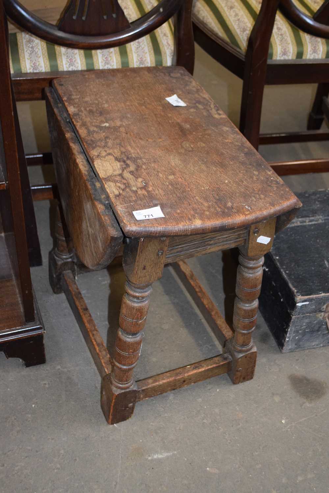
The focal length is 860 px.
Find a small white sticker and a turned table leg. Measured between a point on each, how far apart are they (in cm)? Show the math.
Small white sticker: pixel (148, 213), depth ≈ 156.4 cm
Turned table leg: pixel (132, 325), depth ≈ 171.5 cm
Offset across the image ≈ 21.8 cm
Depth offset = 171.5 − 156.4 = 15.1 cm
Distance = √(offset across the image² + depth offset²) = √(21.8² + 15.1²) = 26.5 cm
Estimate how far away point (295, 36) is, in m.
2.095
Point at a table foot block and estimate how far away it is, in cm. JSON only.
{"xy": [241, 363], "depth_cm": 193.9}
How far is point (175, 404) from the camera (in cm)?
194.3
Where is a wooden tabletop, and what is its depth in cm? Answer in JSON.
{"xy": [169, 153], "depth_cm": 169.7}
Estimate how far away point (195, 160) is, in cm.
168.8
